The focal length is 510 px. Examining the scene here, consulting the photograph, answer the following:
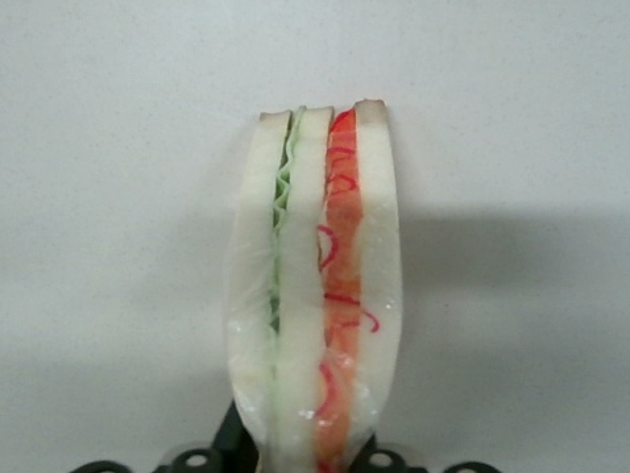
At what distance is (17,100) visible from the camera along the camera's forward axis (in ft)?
0.655

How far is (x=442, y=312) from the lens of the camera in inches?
8.02

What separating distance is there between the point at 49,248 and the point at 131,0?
101 millimetres

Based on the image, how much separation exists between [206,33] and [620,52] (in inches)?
5.94

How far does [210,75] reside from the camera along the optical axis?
0.193 metres

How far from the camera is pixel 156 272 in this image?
210 mm

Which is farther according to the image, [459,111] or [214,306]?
[214,306]

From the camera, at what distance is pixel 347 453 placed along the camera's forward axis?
119 mm

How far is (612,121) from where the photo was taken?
187 millimetres

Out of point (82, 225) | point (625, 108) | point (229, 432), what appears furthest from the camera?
point (82, 225)

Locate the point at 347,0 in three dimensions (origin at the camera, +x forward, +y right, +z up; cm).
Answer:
(18.5, 1.2, 8.4)

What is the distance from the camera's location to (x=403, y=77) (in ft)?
0.619

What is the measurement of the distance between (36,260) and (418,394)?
0.546 feet

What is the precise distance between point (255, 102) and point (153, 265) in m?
0.077

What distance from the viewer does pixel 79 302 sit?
8.45 inches

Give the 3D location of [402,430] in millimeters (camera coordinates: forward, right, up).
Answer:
(215, 38, -83)

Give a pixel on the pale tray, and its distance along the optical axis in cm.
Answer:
(601, 104), 18.6 cm

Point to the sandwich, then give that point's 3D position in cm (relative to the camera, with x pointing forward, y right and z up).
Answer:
[315, 315], at (13.5, 0.0, -2.1)

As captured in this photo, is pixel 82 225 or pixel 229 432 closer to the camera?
pixel 229 432
